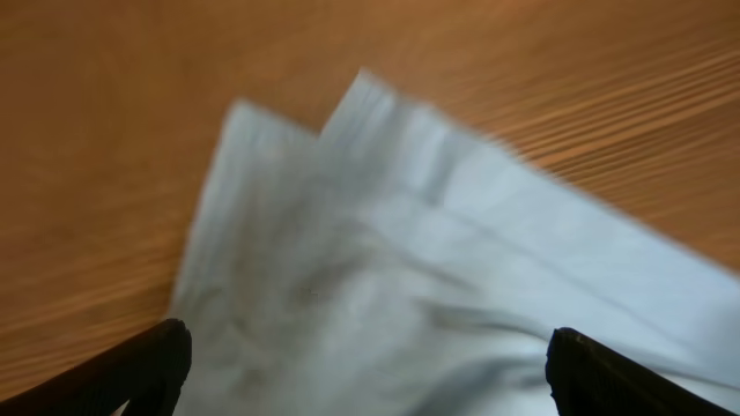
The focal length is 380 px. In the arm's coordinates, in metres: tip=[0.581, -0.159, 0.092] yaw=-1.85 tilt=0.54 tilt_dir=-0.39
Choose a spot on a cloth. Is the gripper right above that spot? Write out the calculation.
Cloth: at (394, 254)
Going straight down, the gripper lands at: (356, 291)
Gap right in the image ≈ 0.019 m
Gap up in the image ≈ 0.018 m
Image right, in the arm's axes = (cos(yaw), sin(yaw)) = (cos(-1.85), sin(-1.85)) = (-0.276, -0.961)
Image up, in the arm's axes = (-sin(yaw), cos(yaw)) = (0.961, -0.276)
Move = gap right × image right + gap up × image up = 0.019 × (-0.276, -0.961) + 0.018 × (0.961, -0.276) = (0.012, -0.023) m
Goal = tip + move = (0.581, -0.159) + (0.012, -0.023) = (0.593, -0.182) m
Length of the move = √(0.012² + (-0.023)²) = 0.026 m
Lined up (within 0.02 m)? 0.026 ≥ 0.02, so no
